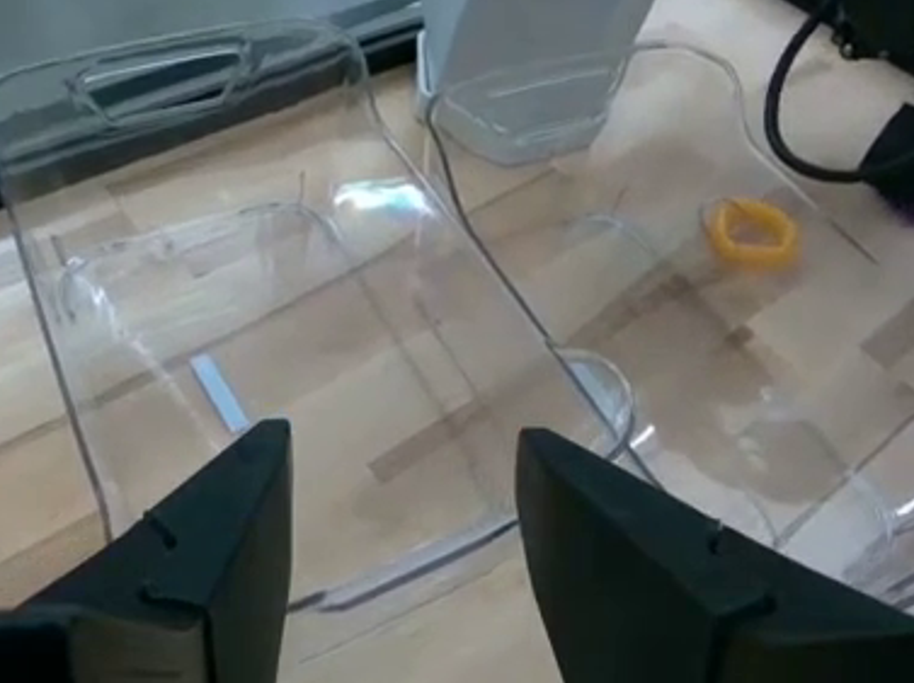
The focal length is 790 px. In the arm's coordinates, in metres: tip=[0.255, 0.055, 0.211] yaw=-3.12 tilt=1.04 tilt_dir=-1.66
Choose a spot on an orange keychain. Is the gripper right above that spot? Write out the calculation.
Orange keychain: at (738, 214)
Where the gripper would land: below the picture
Error right in the picture ~ 0.262 m
Error up in the picture ~ 0.293 m
Picture right, in the arm's axes = (cos(yaw), sin(yaw)) = (cos(-3.12), sin(-3.12)) = (-1.000, -0.022)
Picture up, in the arm's axes = (-sin(yaw), cos(yaw)) = (0.022, -1.000)
Move = error right * picture right + error up * picture up = 0.262 * (-1.000, -0.022) + 0.293 * (0.022, -1.000) = (-0.256, -0.299) m
Target = tip + move = (0.255, 0.055) + (-0.256, -0.299) = (-0.001, -0.244) m
Distance to move = sqrt((-0.256)**2 + (-0.299)**2) = 0.394 m
Lined up (within 0.02 m)? 0.394 >= 0.02, so no
